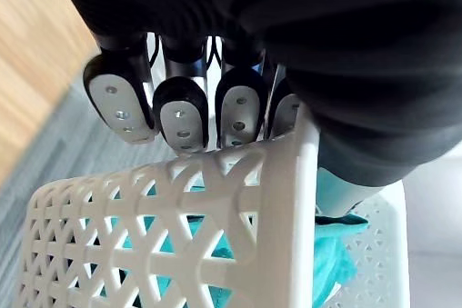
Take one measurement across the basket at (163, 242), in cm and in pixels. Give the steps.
True size ≈ 27.0 cm
Edge pixels: (23, 242), (405, 242)
Size in the image = 405 - 23 = 382 px
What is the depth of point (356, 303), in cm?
22.9
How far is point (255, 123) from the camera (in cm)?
10.1
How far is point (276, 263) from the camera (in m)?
0.065
